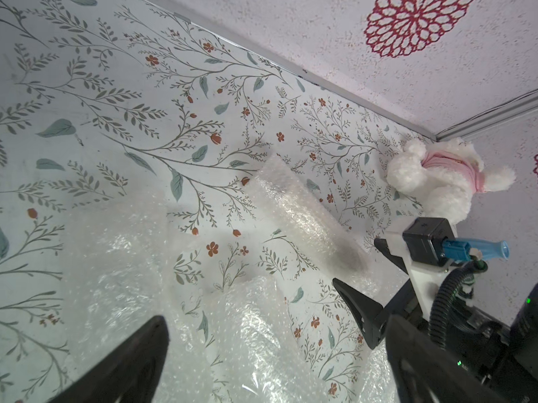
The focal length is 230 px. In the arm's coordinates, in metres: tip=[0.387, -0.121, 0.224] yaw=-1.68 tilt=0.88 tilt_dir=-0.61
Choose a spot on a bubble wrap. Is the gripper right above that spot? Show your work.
Bubble wrap: at (269, 374)
Where the gripper would land: (190, 289)
Gap right in the image ≈ 0.070 m
Gap up in the image ≈ -0.073 m
Image right, in the arm's axes = (cos(yaw), sin(yaw)) = (cos(-1.68), sin(-1.68)) = (-0.109, -0.994)
Image up, in the arm's axes = (-sin(yaw), cos(yaw)) = (0.994, -0.109)
Move = gap right × image right + gap up × image up = 0.070 × (-0.109, -0.994) + (-0.073) × (0.994, -0.109) = (-0.080, -0.062) m
Target = tip + move = (0.387, -0.121) + (-0.080, -0.062) = (0.307, -0.183) m
Length of the move = √((-0.080)² + (-0.062)²) = 0.101 m
Lined up (within 0.02 m)? 0.101 ≥ 0.02, so no
